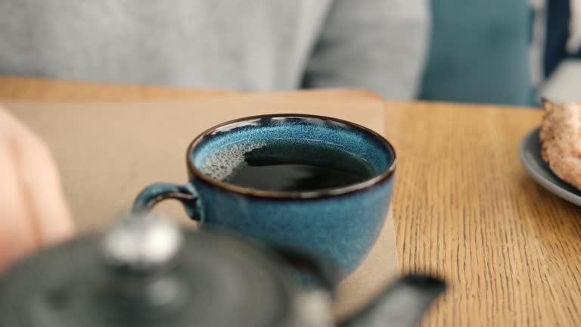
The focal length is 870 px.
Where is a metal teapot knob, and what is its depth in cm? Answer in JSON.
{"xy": [141, 244], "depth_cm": 28.6}
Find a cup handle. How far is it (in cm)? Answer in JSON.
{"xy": [168, 194], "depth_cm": 41.1}
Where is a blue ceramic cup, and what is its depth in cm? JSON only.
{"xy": [286, 210], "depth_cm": 38.5}
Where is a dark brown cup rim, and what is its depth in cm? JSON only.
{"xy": [293, 194], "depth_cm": 38.1}
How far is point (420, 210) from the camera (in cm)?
57.4
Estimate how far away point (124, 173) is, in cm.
60.4
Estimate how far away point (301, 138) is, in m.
0.474
